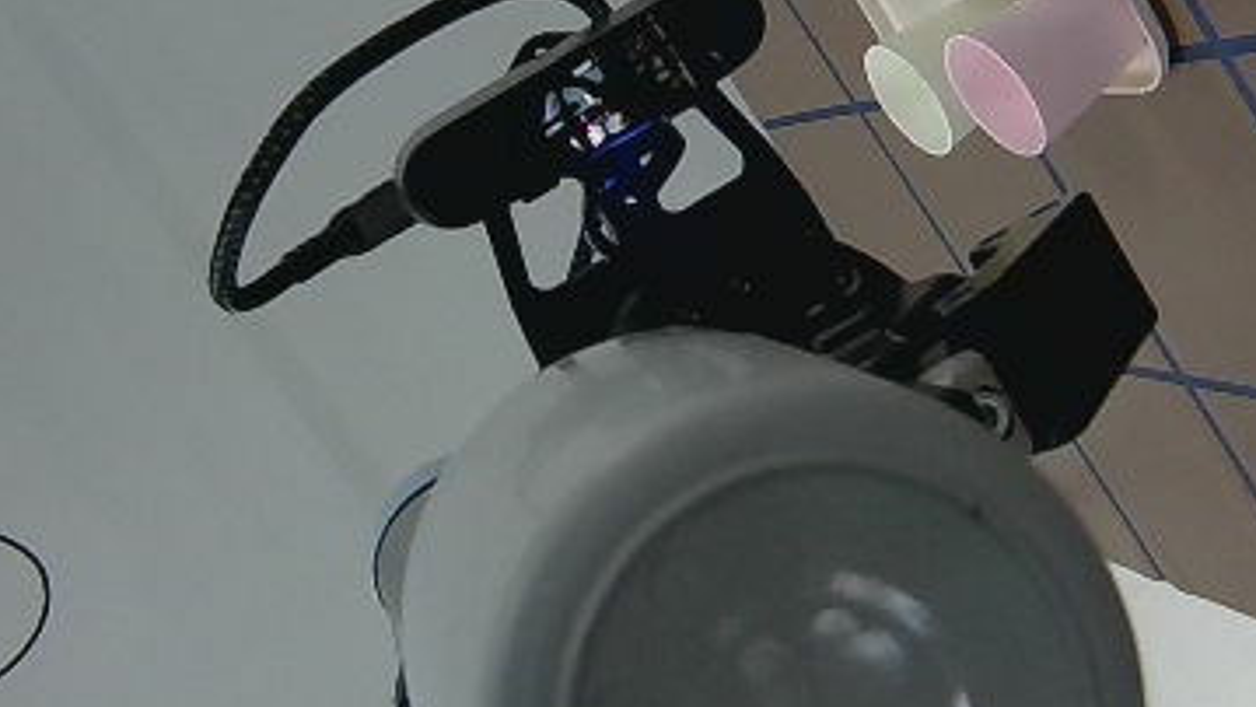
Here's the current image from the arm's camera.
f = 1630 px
What's the physical length of the pink cup? A rough figure will do. 4 inches
Is the pink cup's width under 1 inch? Write 1 for yes and 0 for no. 0
